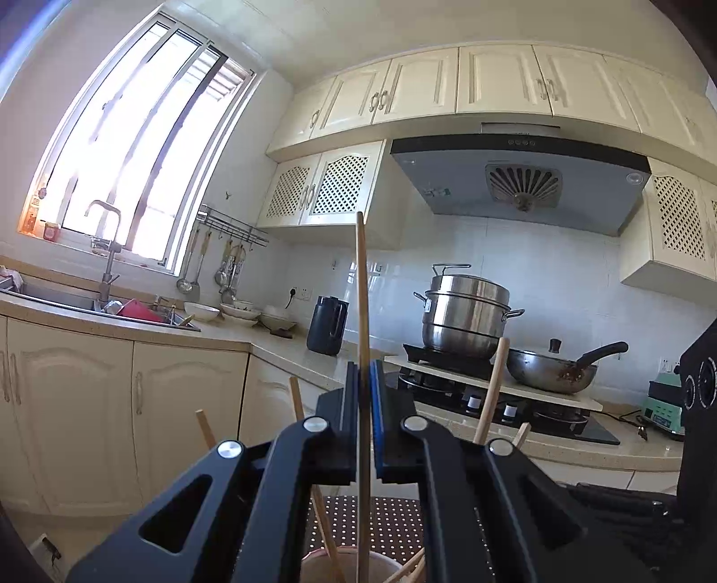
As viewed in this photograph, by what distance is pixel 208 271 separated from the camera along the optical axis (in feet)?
4.247

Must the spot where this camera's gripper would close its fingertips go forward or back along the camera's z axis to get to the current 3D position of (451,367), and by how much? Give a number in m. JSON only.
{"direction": "forward", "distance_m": 0.629}

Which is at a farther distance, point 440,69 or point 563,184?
point 440,69

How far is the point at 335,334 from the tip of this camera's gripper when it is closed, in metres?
0.989

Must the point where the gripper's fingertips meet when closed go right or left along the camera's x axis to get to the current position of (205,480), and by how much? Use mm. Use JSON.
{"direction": "left", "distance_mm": 41}

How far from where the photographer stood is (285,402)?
2.657 feet

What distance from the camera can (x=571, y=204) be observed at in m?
0.787

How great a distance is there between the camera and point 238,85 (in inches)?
48.38

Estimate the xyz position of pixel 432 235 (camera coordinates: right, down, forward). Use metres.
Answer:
(0.346, -0.312, 1.279)

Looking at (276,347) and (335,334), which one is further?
(335,334)

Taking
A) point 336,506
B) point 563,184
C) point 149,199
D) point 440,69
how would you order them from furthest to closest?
1. point 149,199
2. point 440,69
3. point 563,184
4. point 336,506

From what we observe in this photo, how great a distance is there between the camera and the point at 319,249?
163.4 cm

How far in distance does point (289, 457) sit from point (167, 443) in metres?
0.956

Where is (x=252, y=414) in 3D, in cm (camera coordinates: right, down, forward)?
(-39.4, 41.7, 89.0)

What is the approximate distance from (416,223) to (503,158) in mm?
657

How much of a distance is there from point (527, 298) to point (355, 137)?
1058mm

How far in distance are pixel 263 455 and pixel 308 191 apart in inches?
55.55

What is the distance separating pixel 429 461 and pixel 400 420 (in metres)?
0.021

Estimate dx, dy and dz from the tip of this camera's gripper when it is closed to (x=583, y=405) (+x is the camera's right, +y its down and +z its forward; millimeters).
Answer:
(562, 230, 357)

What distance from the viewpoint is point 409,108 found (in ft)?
3.065

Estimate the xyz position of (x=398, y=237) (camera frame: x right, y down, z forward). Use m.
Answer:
(0.185, -0.310, 1.333)

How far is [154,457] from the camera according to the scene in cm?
60.2

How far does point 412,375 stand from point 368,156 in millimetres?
958

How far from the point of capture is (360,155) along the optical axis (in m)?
1.181

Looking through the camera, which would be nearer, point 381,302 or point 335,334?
point 335,334

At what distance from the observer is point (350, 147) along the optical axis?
122.6 centimetres

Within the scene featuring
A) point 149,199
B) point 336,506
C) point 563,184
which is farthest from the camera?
point 149,199
